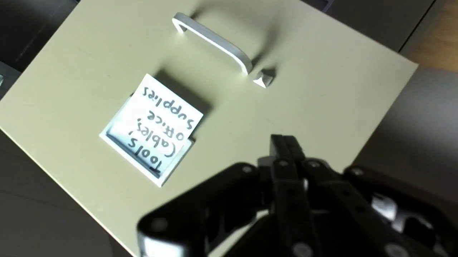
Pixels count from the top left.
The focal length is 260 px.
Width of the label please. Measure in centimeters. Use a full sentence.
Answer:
A grasp on the label requires a jaw opening of about 7.6 cm.
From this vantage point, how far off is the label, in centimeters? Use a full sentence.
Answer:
In camera coordinates, the label has a depth of 26.6 cm.
